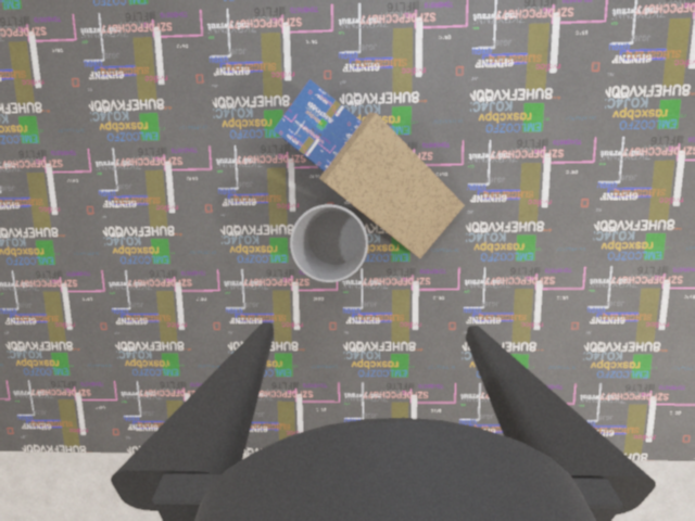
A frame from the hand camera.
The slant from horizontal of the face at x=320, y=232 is 0°.
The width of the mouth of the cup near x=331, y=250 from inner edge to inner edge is 3.3 inches.
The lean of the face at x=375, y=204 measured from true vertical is 62°.
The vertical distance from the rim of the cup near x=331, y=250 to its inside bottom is 3.6 inches.
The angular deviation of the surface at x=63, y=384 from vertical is 90°.
